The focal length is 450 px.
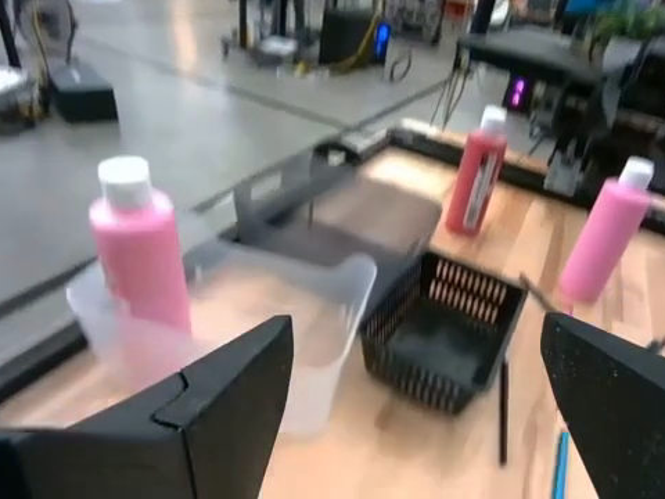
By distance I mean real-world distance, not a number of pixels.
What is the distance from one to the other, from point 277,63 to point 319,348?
4.690 m

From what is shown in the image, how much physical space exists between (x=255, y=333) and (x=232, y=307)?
350 millimetres

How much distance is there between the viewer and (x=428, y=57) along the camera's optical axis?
18.375ft

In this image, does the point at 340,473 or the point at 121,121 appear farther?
the point at 121,121

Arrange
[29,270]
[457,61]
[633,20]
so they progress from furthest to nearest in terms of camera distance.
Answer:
[29,270]
[457,61]
[633,20]

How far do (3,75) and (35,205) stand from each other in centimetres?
124.8

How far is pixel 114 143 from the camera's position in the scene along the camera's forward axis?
281.8 centimetres

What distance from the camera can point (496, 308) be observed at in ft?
1.425

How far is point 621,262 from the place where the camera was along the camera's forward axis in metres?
0.580

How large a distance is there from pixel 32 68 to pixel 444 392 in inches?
145.29

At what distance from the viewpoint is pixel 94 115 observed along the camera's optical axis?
298.6cm

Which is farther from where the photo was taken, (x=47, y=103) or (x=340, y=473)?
(x=47, y=103)

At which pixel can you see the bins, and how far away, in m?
(437, 333), 0.431 m

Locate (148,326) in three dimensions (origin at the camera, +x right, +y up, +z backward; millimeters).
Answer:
(-119, -50, -305)

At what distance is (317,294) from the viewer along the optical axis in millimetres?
435

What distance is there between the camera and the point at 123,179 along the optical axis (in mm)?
273

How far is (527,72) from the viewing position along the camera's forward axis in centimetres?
110.7

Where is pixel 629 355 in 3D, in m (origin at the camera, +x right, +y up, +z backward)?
(0.054, -0.019, -0.075)
